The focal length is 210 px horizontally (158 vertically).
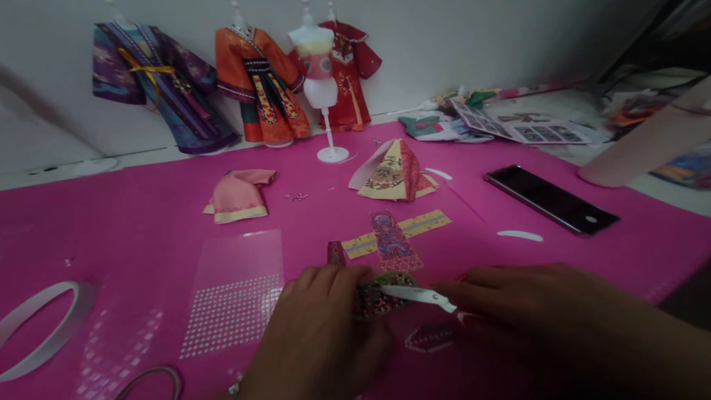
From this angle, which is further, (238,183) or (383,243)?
(238,183)

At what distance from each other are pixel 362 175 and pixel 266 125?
0.722 feet

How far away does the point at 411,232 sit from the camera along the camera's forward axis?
0.916ft

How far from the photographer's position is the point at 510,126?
1.632 feet

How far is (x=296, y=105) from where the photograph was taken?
0.388 m

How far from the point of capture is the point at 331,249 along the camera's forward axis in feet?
0.871

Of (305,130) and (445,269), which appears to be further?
(305,130)

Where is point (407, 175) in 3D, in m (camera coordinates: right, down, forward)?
(0.082, -0.052, 0.328)

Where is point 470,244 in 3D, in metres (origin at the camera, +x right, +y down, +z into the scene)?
(0.143, 0.072, 0.268)

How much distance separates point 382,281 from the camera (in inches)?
9.28

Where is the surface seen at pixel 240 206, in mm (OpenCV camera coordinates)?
(-160, 12, 298)

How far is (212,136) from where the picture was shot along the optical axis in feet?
1.267

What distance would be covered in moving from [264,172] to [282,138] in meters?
0.119

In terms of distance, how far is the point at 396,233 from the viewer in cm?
27.8

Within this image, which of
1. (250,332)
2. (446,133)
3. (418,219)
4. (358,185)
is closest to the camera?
(250,332)

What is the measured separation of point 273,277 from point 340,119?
1.367ft

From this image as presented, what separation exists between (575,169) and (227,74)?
2.030 ft

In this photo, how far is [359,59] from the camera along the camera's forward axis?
0.397 meters

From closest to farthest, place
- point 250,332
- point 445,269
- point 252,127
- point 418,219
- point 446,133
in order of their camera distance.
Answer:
point 250,332, point 445,269, point 418,219, point 252,127, point 446,133

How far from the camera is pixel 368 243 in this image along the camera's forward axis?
0.890 ft

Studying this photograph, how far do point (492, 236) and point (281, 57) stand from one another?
47.3cm

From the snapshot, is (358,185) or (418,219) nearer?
(418,219)

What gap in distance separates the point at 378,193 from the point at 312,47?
254mm
